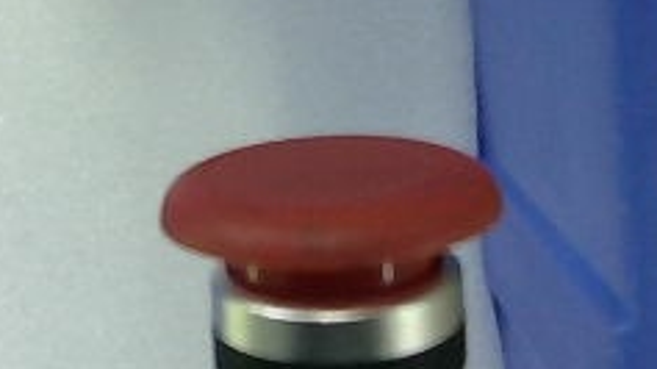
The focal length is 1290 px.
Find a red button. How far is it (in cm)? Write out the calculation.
Location: (322, 220)
Opposite edges: (162, 220), (494, 220)
Size in pixels = 494 - 162 = 332 px
True size ≈ 3.7 cm
Depth = focal length * true size / size in pixels = 1290 * 3.7 / 332 = 14.4 cm
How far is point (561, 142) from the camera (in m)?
0.26
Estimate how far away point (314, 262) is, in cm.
13.3
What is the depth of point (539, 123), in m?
0.27
